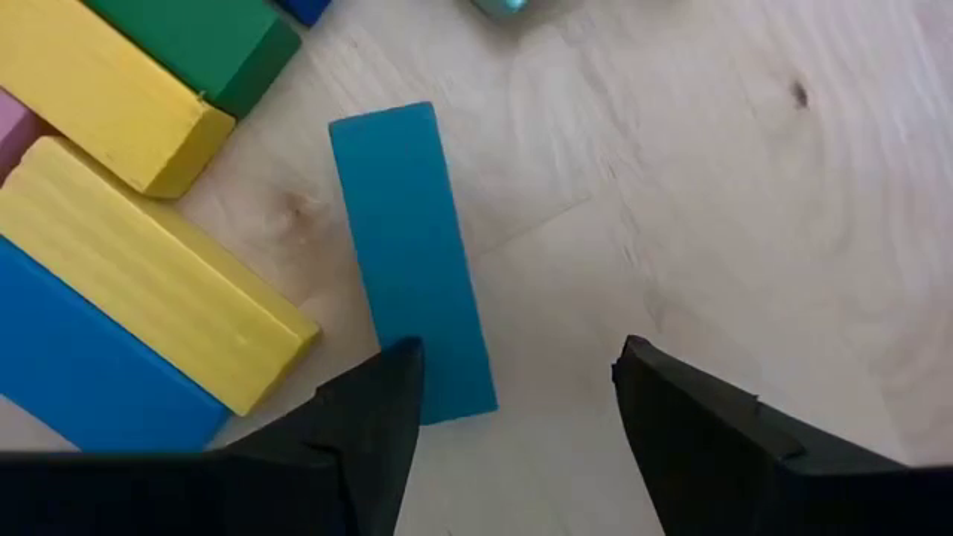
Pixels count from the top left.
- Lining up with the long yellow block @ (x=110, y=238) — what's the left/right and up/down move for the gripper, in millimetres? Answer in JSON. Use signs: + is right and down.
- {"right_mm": -93, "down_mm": -25}
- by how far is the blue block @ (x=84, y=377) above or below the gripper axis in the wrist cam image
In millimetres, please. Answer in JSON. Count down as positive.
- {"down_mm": 7}
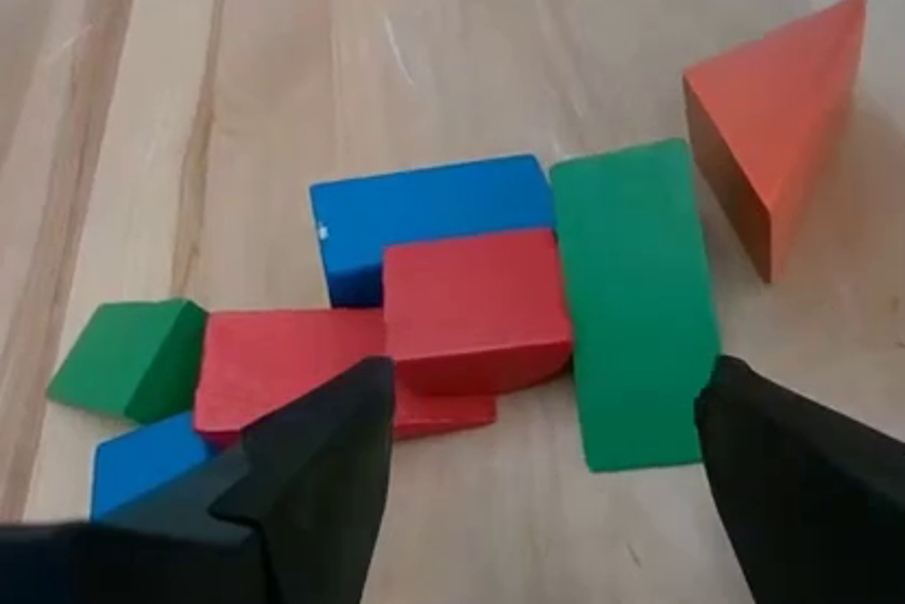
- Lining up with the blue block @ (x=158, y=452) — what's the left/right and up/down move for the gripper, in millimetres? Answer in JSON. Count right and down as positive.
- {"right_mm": -83, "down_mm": 38}
